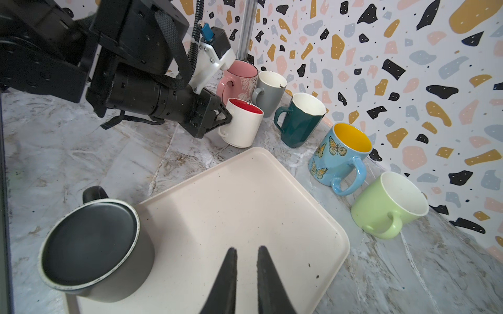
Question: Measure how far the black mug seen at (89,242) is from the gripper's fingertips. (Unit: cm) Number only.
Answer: 17.4

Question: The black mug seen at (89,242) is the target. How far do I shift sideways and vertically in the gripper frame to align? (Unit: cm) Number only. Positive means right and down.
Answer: (-15.2, 6.1)

